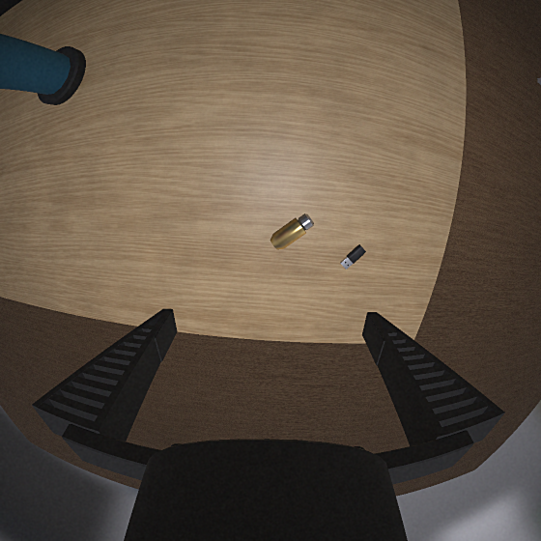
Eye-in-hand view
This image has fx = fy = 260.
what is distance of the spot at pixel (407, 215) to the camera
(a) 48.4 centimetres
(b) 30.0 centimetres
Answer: b
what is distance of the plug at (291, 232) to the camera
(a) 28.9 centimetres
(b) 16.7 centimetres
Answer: a
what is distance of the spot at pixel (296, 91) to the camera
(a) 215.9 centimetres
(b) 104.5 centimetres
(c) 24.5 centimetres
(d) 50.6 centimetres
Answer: c
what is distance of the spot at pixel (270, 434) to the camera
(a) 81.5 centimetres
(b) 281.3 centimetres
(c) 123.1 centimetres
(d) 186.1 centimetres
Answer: d
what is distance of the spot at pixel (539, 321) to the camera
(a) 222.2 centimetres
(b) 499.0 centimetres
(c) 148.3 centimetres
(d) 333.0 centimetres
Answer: c
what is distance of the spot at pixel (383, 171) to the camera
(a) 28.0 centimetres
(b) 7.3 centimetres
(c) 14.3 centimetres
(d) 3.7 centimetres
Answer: a
